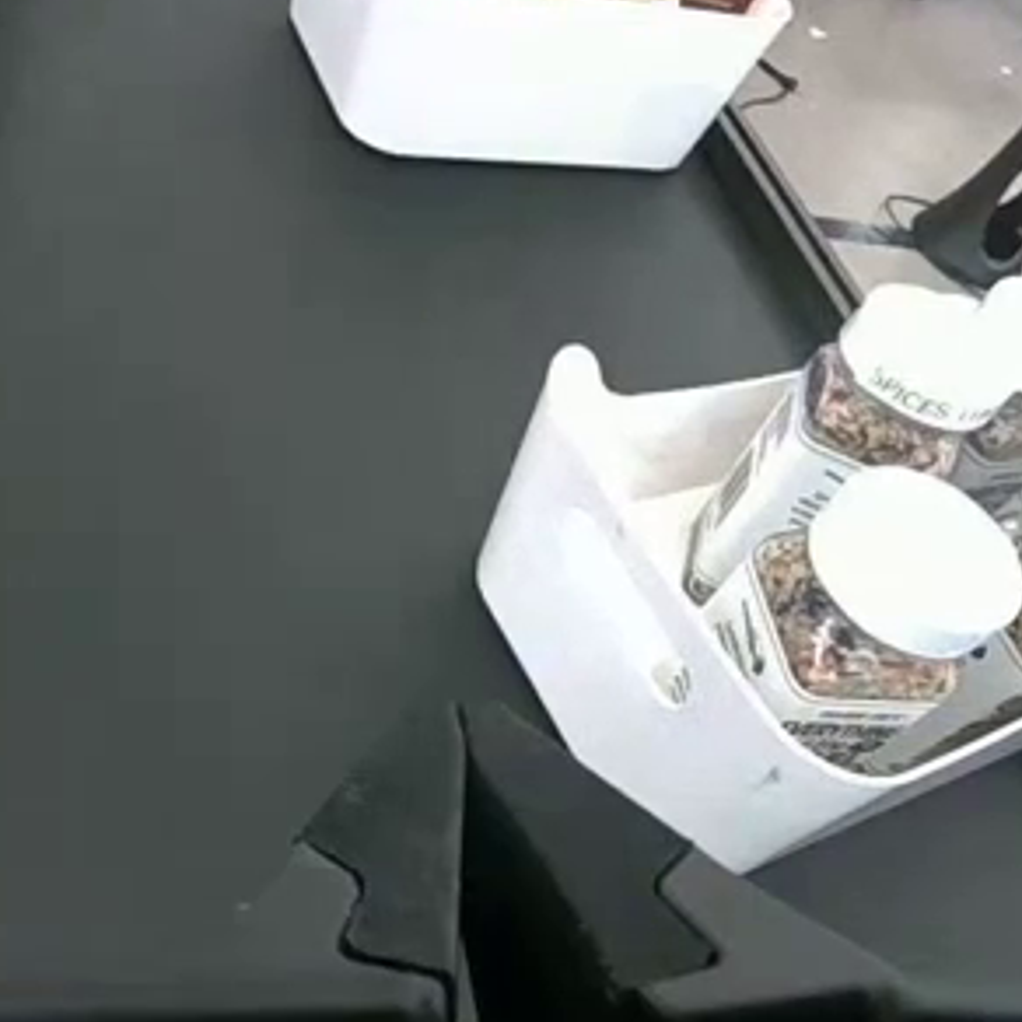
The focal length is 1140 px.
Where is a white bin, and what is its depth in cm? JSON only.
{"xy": [470, 71], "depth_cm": 46.0}
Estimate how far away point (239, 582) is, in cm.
33.3
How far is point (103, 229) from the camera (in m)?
0.41
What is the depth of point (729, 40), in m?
0.49
